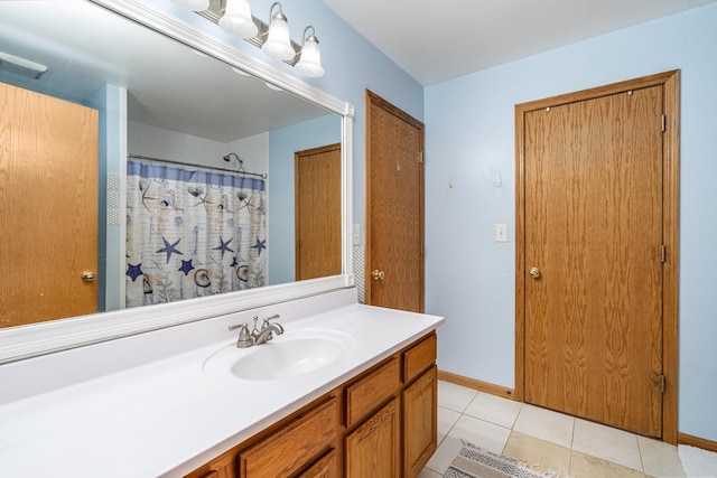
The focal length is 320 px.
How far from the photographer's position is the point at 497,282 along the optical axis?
2.31 m

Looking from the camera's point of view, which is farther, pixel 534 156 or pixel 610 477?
pixel 534 156

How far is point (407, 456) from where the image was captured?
1316 millimetres

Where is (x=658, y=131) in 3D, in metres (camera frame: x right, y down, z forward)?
(1.68, -0.60, 1.80)

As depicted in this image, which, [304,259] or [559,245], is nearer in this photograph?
[304,259]

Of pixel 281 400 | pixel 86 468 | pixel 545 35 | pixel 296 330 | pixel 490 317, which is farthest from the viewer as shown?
pixel 490 317

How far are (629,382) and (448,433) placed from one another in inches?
43.6

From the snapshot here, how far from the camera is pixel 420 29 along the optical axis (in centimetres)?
187

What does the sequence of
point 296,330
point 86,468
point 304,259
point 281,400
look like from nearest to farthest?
1. point 86,468
2. point 281,400
3. point 296,330
4. point 304,259

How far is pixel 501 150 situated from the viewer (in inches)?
89.6

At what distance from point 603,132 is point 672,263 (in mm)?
838

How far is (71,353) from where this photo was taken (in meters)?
0.85

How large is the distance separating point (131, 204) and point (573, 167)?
2.34 m

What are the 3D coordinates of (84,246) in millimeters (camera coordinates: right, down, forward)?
(-805, 23, 941)

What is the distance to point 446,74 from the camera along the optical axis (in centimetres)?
241

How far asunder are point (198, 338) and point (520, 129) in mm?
2267

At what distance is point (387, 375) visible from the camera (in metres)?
1.19

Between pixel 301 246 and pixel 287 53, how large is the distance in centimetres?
85

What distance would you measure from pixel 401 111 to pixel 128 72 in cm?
169

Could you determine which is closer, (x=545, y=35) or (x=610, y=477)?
(x=610, y=477)

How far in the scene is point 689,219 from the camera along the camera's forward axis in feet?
5.66

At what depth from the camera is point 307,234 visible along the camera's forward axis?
164 cm

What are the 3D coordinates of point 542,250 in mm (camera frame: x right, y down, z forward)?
(1233, 75, 2141)
